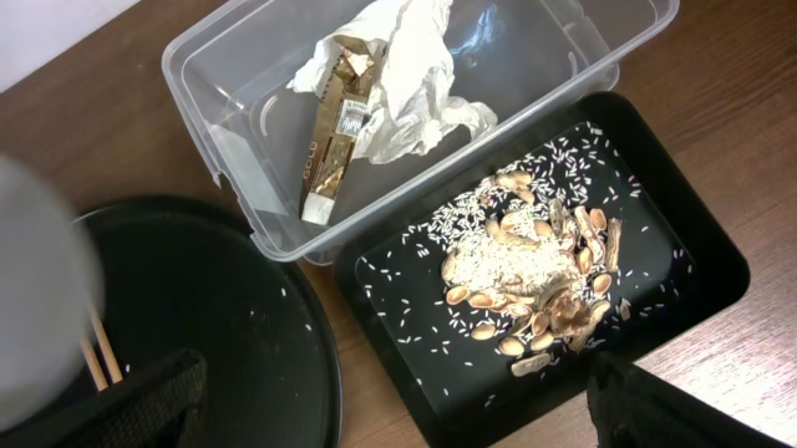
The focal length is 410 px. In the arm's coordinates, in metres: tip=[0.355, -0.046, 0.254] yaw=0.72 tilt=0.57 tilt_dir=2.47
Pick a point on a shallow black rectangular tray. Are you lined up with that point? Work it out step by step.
Shallow black rectangular tray: at (471, 403)
Spot straight below the gripper: (430, 302)
Gap right in the picture ≈ 0.033 m
Gap up in the picture ≈ -0.084 m
Picture right, in the arm's axes = (cos(yaw), sin(yaw)) = (cos(0.72), sin(0.72)) = (0.752, 0.659)
Picture up, in the arm's axes = (-sin(yaw), cos(yaw)) = (-0.659, 0.752)
Move = gap right × picture right + gap up × picture up = 0.033 × (0.752, 0.659) + (-0.084) × (-0.659, 0.752) = (0.080, -0.041) m
New position = tip + move = (0.355, -0.046) + (0.080, -0.041) = (0.435, -0.087) m
Distance to move = √(0.080² + (-0.041)²) = 0.090 m
Lined up (within 0.02 m)? 0.090 ≥ 0.02, so no
